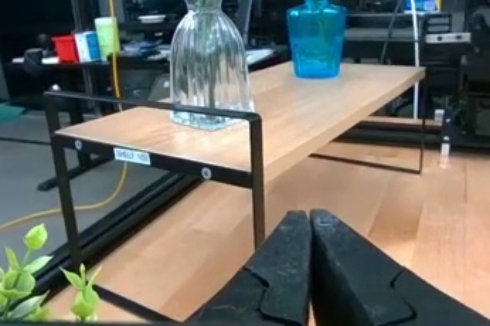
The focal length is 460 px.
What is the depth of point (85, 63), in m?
2.396
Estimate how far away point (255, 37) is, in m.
3.272
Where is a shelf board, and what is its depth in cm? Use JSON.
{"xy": [310, 108], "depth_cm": 41.5}
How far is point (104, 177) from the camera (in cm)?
303.6
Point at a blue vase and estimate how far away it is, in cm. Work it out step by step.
Pixel: (316, 19)
Endpoints: (289, 34), (343, 34)
Apparent size = 343 - 289 = 54 px
Physical size ~ 6.3 cm
Depth = focal length * physical size / apparent size = 460 * 6.3 / 54 = 53.7 cm
